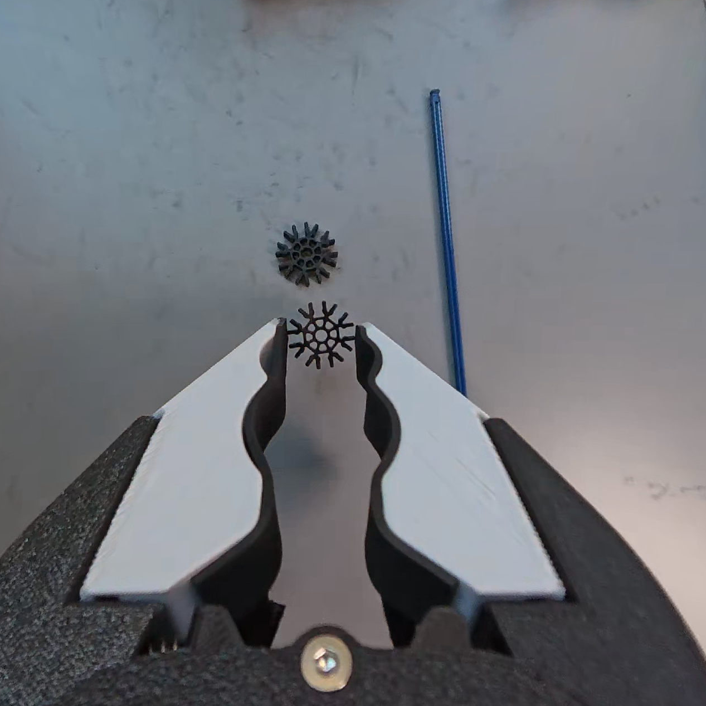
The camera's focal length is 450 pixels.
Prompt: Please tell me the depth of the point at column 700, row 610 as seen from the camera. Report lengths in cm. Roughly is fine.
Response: I'd estimate 18cm.

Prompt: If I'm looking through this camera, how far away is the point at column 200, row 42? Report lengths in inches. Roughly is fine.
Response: It's about 7in away.

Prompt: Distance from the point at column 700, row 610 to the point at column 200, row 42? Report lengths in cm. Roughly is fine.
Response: Approximately 29cm.

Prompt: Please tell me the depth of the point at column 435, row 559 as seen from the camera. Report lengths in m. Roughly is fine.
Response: Its depth is about 0.07m.

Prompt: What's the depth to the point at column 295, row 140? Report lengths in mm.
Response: Somewhere near 173mm.

